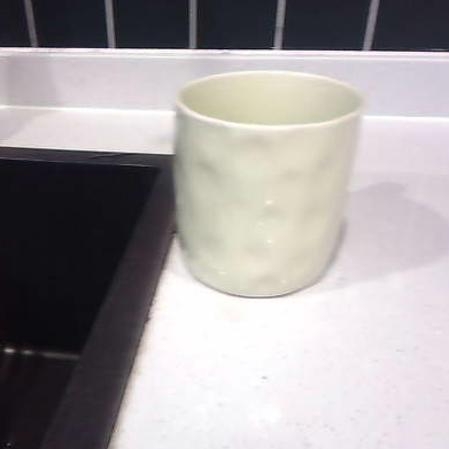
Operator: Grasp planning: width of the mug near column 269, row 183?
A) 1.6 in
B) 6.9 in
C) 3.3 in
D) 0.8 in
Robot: C
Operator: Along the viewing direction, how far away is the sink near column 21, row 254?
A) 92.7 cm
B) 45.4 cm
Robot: B
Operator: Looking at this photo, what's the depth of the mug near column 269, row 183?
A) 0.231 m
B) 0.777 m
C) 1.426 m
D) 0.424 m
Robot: A
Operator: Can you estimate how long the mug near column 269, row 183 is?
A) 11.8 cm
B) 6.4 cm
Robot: A
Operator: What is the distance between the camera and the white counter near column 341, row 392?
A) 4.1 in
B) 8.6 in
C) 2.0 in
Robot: B
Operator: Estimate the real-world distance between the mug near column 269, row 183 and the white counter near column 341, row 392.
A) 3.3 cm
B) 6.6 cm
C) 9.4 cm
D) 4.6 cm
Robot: C
